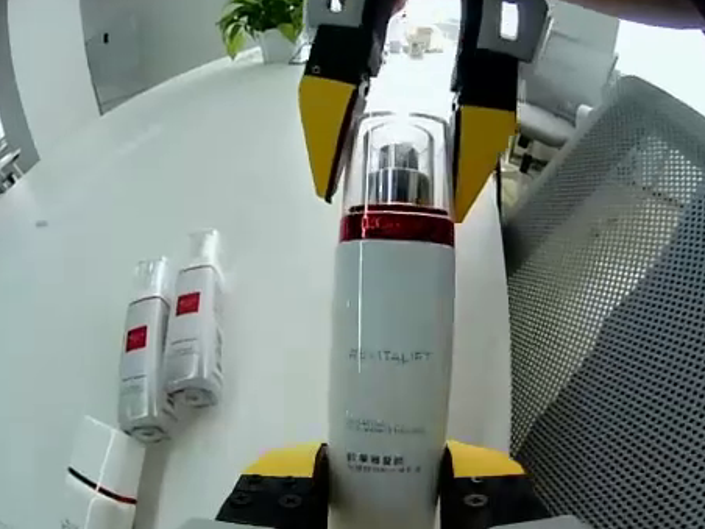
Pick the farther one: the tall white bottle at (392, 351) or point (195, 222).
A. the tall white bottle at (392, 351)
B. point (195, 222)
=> B.
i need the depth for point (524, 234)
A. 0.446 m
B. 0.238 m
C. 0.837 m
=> B.
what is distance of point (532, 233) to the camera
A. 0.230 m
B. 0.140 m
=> A.
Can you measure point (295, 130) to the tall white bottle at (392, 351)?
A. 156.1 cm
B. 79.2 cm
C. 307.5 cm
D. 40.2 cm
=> D.
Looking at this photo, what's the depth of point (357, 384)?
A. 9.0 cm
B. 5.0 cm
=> A.
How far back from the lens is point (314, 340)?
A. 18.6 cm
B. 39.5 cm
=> A.
